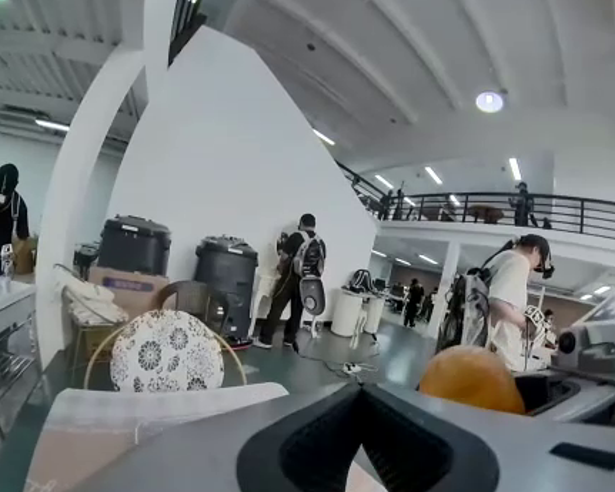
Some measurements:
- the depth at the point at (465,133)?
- 429.0 centimeters
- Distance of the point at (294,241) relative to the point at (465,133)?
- 523.4 centimeters
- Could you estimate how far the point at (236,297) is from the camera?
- 190.9 centimeters
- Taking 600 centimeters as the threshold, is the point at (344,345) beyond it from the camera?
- No
